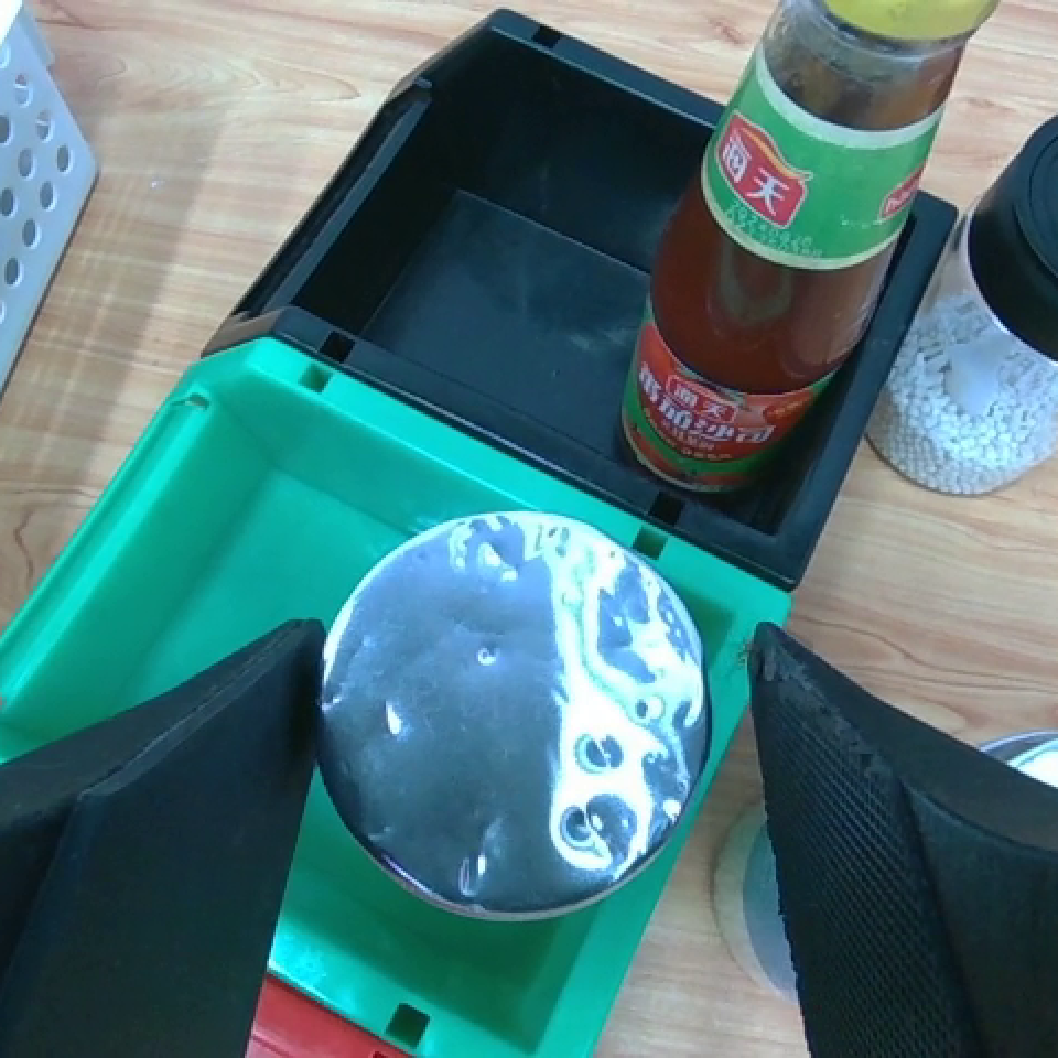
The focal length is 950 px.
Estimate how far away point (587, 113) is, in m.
0.28
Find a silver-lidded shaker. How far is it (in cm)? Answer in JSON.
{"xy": [514, 728], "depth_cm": 12.9}
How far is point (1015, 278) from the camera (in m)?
0.23
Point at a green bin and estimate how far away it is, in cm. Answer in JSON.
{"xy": [195, 530], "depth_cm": 27.3}
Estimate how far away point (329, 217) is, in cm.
29.6
